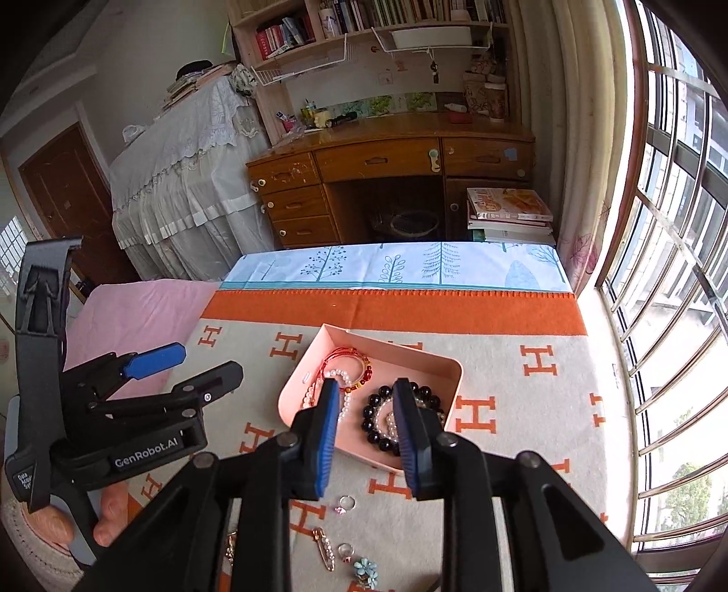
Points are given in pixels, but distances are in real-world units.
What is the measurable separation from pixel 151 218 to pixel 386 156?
4.740ft

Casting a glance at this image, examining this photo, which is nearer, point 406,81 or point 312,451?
point 312,451

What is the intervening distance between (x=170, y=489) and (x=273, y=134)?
5.053 feet

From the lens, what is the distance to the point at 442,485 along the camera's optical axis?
0.218ft

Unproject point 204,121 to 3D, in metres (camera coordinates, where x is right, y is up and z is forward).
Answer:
(-0.782, 0.933, 0.943)

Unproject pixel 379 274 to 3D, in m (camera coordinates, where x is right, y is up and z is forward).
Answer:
(0.023, 0.064, 0.455)

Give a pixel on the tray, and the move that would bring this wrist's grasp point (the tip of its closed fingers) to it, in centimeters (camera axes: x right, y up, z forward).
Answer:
(437, 360), offset (7.6, -1.4, 15.9)

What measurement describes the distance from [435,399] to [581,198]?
22.98 inches

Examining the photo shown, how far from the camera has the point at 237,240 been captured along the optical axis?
1.260 meters

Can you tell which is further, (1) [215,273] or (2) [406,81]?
(1) [215,273]

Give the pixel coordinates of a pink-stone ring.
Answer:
(346, 503)

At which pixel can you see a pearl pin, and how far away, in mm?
(324, 549), 206 mm

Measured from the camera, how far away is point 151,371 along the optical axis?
6.62 inches

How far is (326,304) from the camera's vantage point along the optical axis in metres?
0.434

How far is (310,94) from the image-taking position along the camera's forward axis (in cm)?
114.7

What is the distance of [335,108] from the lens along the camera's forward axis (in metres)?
1.208

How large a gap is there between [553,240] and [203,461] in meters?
0.889

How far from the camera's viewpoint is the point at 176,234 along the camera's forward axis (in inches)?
51.00

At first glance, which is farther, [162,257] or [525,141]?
[162,257]

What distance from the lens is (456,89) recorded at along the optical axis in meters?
0.983
